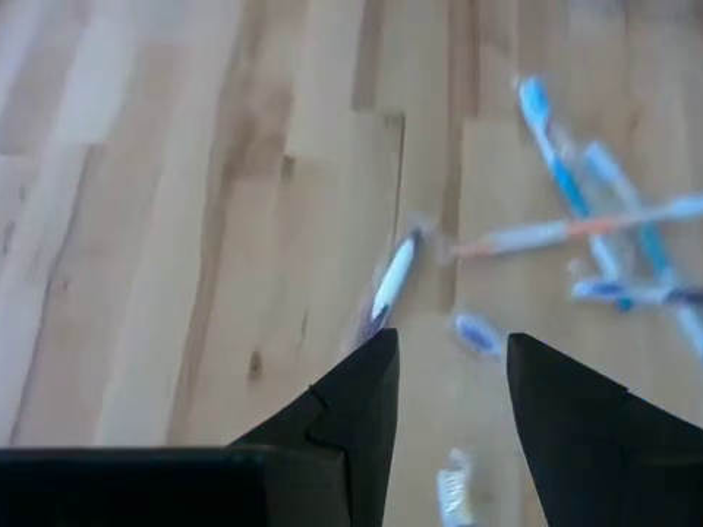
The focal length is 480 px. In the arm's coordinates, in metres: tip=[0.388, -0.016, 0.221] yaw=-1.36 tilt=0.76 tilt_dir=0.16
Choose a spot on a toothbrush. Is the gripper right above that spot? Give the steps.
Toothbrush: at (542, 234)
Going straight down, the gripper lands at: (413, 429)
Offset right in the picture ≈ 0.091 m
Offset up in the picture ≈ 0.128 m
Picture right, in the arm's axes = (cos(yaw), sin(yaw)) = (cos(-1.36), sin(-1.36)) = (0.209, -0.978)
Picture up, in the arm's axes = (-sin(yaw), cos(yaw)) = (0.978, 0.209)
Move = offset right × picture right + offset up × picture up = 0.091 × (0.209, -0.978) + 0.128 × (0.978, 0.209) = (0.144, -0.062) m
Target = tip + move = (0.388, -0.016) + (0.144, -0.062) = (0.532, -0.078) m
Distance to move = √(0.144² + (-0.062)²) = 0.157 m
Lined up (within 0.02 m)? 0.157 ≥ 0.02, so no
